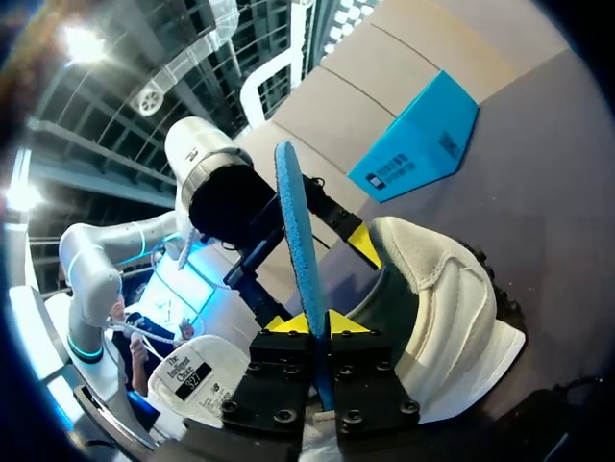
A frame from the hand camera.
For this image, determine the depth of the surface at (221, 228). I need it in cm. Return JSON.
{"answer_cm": 16}
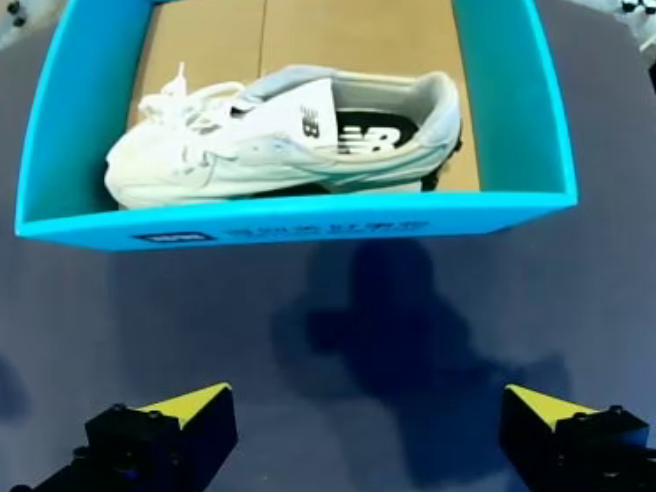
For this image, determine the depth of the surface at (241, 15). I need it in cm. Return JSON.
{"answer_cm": 34}
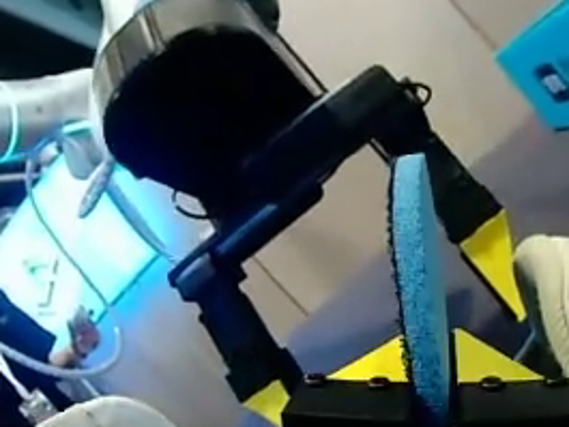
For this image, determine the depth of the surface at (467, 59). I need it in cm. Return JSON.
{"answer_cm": 167}
